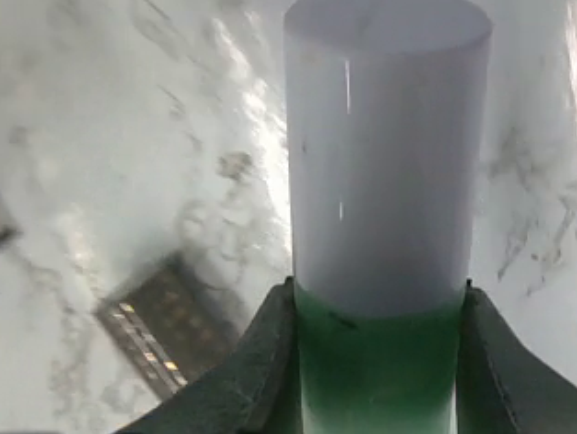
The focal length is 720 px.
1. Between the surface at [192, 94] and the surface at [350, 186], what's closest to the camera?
The surface at [350, 186].
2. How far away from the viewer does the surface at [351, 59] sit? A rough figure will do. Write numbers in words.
Ten centimetres.
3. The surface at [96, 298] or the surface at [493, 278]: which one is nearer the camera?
The surface at [493, 278].
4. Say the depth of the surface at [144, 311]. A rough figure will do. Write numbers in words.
Twenty-five centimetres.
